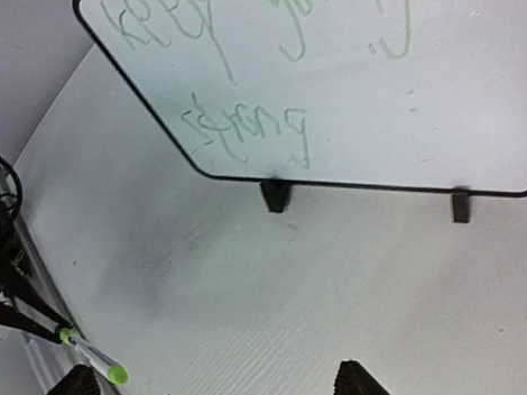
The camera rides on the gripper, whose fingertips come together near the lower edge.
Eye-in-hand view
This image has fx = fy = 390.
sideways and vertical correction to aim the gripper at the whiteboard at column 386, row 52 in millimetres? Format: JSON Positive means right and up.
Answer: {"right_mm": 86, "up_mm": 71}
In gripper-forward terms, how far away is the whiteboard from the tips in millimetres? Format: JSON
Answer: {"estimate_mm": 130}
